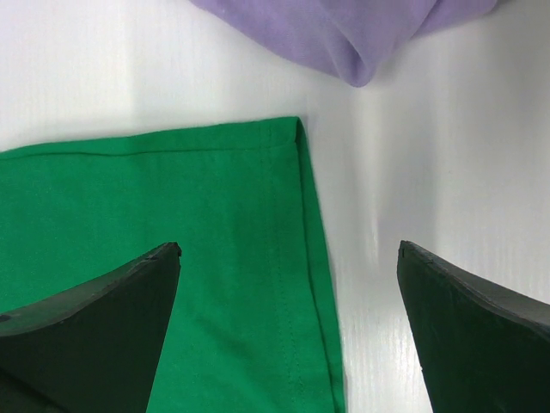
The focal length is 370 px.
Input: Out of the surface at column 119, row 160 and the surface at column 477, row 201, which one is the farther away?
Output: surface at column 119, row 160
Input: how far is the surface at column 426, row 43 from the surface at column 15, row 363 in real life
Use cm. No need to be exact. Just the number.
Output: 19
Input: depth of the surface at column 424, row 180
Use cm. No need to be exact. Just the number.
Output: 18
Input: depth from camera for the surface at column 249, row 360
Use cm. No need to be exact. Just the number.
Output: 19
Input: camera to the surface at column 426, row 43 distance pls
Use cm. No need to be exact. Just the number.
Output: 18
